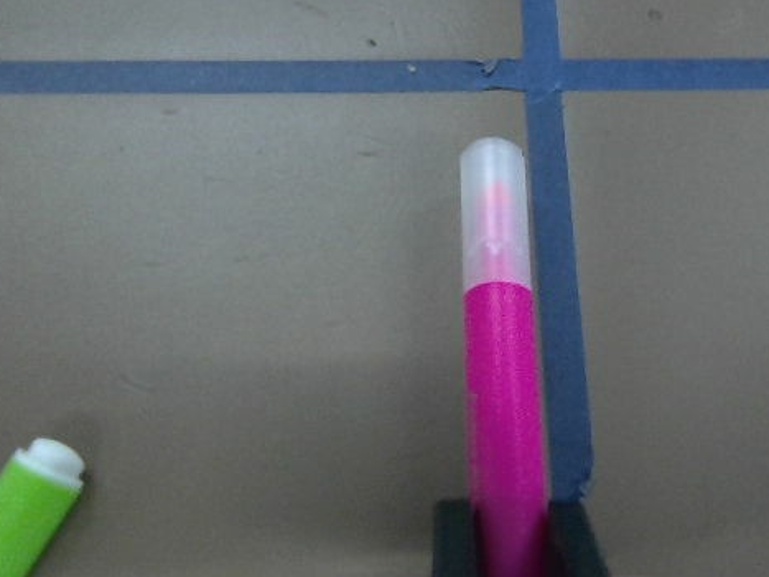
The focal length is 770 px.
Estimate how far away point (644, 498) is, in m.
0.172
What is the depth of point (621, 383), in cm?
18.1
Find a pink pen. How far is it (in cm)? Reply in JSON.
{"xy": [506, 432], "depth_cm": 14.5}
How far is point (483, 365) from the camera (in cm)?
15.2
